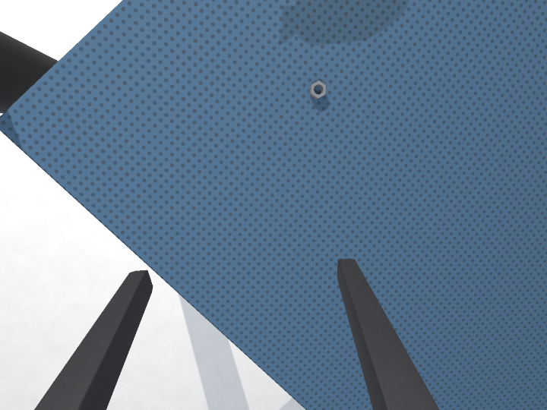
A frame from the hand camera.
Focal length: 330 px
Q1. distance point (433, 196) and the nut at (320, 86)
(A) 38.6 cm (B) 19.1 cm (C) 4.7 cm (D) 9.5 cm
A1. B

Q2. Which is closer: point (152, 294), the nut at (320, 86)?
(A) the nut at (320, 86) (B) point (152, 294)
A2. A

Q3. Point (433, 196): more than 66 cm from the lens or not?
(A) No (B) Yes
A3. A

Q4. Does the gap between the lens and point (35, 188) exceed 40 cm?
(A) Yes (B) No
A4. A

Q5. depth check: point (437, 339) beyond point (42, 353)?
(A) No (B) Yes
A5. A

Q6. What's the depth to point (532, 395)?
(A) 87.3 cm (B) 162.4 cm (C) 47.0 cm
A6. C

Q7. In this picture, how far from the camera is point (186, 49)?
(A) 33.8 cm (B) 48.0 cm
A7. A

